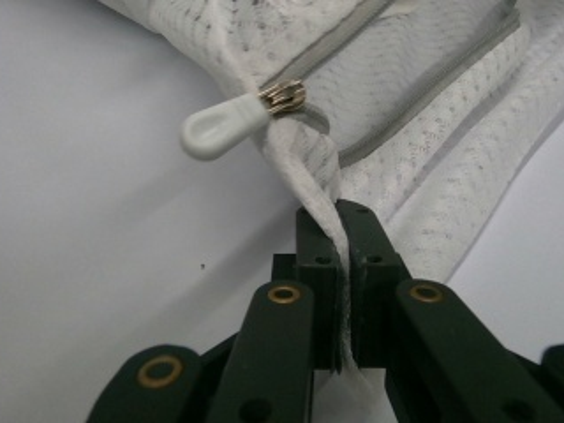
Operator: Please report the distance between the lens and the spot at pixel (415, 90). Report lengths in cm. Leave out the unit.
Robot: 17.0
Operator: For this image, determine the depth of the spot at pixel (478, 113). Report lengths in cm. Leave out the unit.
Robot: 17.2
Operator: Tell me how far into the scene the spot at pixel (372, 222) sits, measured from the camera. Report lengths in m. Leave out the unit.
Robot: 0.093
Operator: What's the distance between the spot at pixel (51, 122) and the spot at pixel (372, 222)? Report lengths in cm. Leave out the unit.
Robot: 14.0
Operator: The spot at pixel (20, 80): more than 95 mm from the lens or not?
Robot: Yes.
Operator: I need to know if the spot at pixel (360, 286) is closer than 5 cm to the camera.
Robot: No.
